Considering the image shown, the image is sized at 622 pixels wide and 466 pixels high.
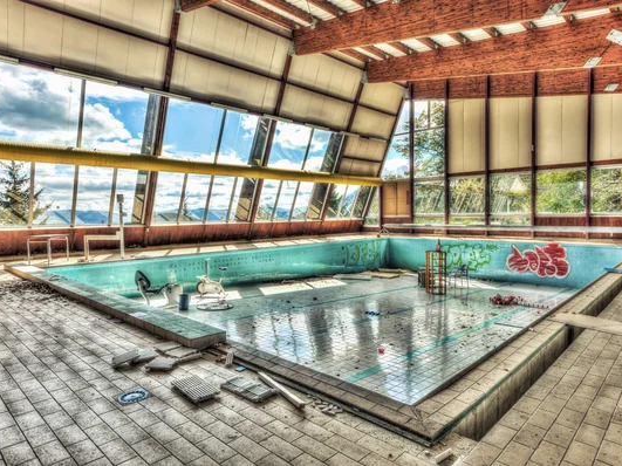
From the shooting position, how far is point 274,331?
5.98m

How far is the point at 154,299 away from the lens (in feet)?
27.3

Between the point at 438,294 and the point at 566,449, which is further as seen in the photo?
the point at 438,294

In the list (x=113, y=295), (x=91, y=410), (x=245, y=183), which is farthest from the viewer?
(x=245, y=183)

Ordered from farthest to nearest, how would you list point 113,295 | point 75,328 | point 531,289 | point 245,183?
point 245,183 → point 531,289 → point 113,295 → point 75,328

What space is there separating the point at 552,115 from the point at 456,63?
370 cm

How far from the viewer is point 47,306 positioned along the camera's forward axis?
16.4 ft

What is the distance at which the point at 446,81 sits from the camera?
1350cm

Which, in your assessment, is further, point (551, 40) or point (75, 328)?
point (551, 40)

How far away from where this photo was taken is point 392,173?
15.1 metres

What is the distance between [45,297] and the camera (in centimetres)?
545

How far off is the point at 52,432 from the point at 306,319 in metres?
4.81

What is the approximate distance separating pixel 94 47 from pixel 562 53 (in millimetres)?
9822

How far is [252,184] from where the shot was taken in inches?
457

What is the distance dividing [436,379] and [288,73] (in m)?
9.35

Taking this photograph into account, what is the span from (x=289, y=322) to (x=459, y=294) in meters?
4.54

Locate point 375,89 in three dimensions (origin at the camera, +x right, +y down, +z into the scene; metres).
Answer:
(2.24, -4.96, 13.47)

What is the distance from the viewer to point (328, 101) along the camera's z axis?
1235 centimetres

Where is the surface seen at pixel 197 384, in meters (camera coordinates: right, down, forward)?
(-0.78, 1.05, 2.74)

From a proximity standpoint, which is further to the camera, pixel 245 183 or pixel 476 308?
pixel 245 183

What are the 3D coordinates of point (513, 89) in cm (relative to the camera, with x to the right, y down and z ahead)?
(642, -454, 1216)

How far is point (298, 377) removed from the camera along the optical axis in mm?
2920

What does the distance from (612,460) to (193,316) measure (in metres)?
6.24
